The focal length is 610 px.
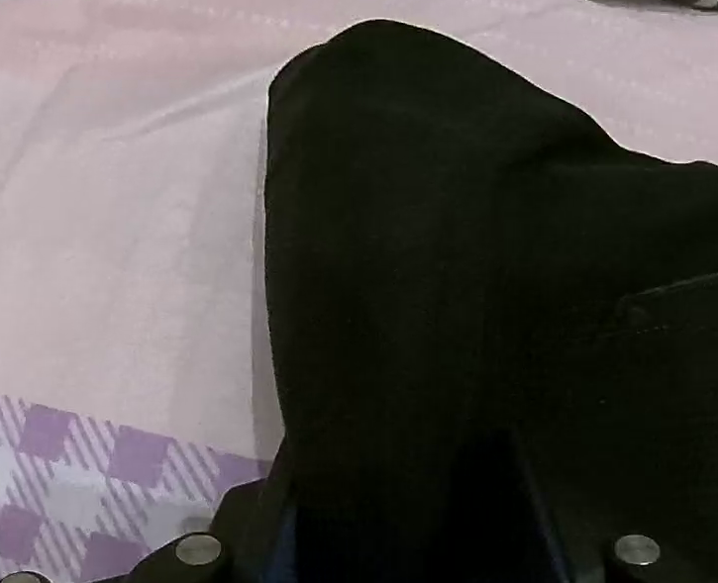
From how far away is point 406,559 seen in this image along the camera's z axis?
0.098 meters

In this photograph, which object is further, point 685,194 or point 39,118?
point 39,118

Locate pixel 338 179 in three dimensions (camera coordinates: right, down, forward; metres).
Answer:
(-0.004, -0.022, 0.121)

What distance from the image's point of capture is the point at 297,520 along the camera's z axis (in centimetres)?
9.7

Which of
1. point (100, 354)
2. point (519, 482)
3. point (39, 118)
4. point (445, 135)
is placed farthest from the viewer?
point (39, 118)

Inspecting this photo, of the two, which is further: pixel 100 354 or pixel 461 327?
pixel 100 354

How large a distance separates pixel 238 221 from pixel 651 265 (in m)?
0.106

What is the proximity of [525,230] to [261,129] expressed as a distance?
0.091 m

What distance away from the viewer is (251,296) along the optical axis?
15.4 centimetres

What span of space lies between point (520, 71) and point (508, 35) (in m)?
0.018

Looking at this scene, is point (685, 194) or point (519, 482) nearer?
point (519, 482)

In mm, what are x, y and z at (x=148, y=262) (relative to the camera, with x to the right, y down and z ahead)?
(-56, -7, 157)

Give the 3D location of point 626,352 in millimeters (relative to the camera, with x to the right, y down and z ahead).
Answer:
(58, 14, 125)

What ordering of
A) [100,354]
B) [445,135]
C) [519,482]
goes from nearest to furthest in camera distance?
[519,482] < [445,135] < [100,354]

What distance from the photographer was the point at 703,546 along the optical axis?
112 mm

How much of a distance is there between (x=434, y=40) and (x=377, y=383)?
0.269 feet

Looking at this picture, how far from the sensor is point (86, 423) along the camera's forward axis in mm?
137

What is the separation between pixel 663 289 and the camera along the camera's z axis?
0.126 m

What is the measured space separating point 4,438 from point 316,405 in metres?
0.087

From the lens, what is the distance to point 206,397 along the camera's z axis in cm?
14.2

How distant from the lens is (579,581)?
71 millimetres

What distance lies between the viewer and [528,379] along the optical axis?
0.124m

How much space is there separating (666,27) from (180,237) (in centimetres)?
20.4
